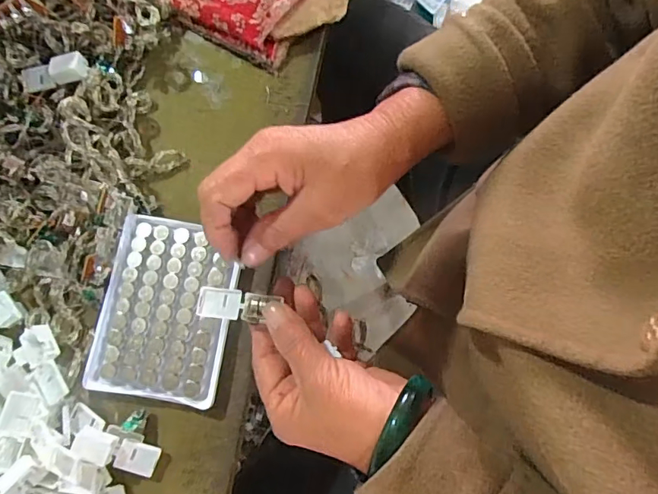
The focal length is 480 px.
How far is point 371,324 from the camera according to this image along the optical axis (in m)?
1.031

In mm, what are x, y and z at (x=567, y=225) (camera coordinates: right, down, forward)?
(118, -11, 238)

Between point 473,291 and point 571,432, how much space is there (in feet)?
0.257

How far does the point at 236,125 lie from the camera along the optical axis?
38.9 cm

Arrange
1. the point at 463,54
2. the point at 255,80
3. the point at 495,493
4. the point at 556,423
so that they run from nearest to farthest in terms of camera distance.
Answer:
the point at 556,423
the point at 495,493
the point at 463,54
the point at 255,80

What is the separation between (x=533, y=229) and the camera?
0.248 metres

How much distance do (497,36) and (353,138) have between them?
0.335ft

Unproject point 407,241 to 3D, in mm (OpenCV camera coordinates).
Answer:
(82, -6, 497)

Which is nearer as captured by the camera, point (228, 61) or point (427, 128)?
point (427, 128)

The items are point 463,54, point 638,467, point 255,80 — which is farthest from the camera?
point 255,80

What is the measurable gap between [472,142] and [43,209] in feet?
1.029

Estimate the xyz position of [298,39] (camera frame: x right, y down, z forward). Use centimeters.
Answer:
(-2.5, -17.1, 39.5)

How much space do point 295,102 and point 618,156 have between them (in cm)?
26.0

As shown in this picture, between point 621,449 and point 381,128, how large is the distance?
19.6 centimetres

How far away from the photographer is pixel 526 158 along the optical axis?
26.6 cm

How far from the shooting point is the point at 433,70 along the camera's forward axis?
0.927 ft

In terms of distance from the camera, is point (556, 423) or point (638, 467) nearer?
point (638, 467)

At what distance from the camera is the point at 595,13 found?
277 millimetres

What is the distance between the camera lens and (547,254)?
0.773 feet

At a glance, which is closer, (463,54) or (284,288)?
(463,54)

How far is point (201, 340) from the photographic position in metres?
0.341

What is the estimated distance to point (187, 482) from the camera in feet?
1.092

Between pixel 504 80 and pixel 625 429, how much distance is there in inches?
7.55
